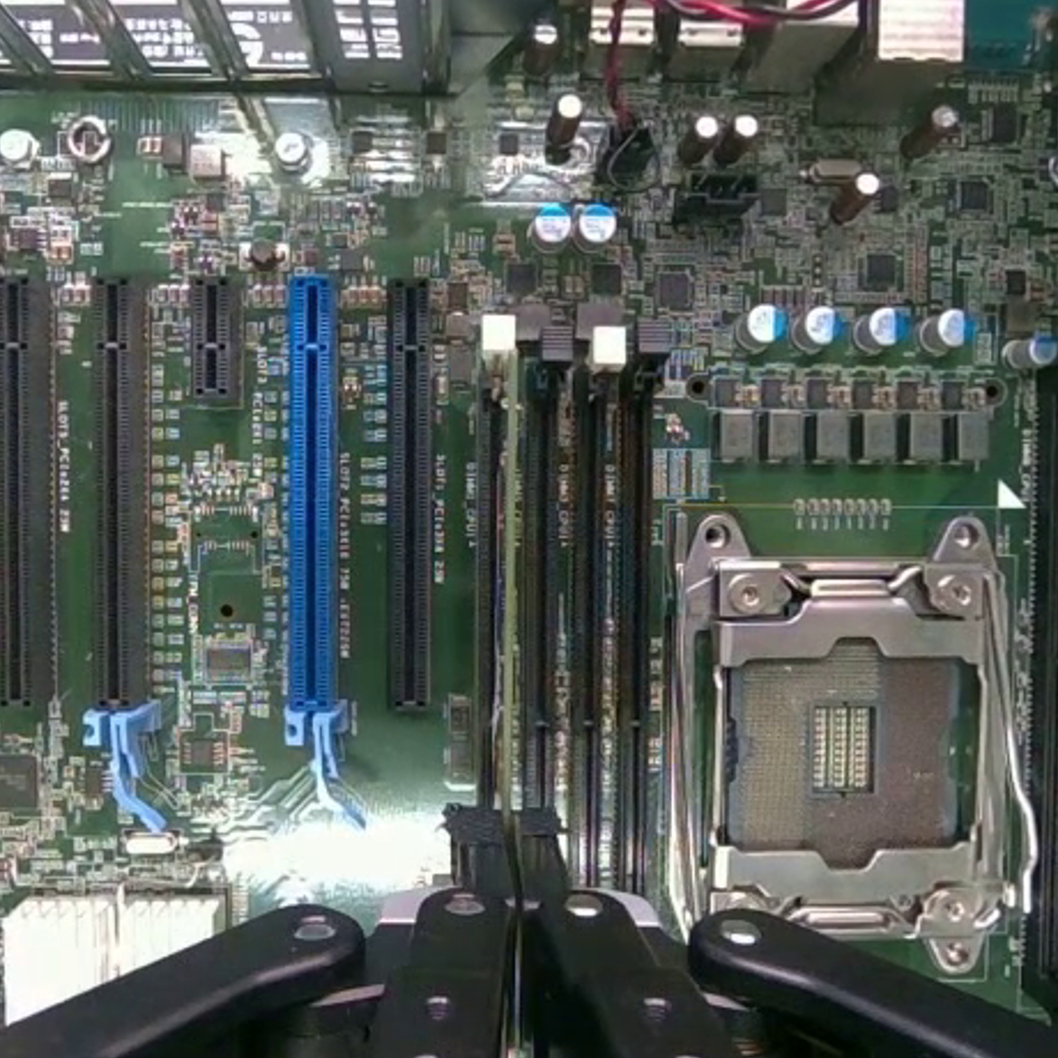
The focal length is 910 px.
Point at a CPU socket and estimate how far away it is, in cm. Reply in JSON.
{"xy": [845, 750], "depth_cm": 20.0}
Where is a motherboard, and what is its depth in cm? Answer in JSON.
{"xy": [288, 479], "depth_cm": 19.1}
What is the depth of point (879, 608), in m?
0.195
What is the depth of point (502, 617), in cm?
19.6
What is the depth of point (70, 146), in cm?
19.4
